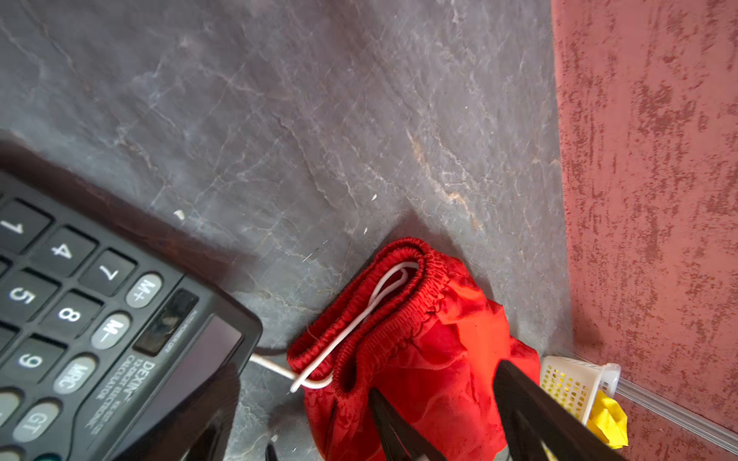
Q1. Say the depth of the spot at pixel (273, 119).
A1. 17.2 cm.

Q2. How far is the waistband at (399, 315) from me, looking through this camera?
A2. 21.7 cm.

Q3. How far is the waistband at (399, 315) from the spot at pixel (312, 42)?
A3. 20.3 cm.

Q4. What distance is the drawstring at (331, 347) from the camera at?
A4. 20.3 cm.

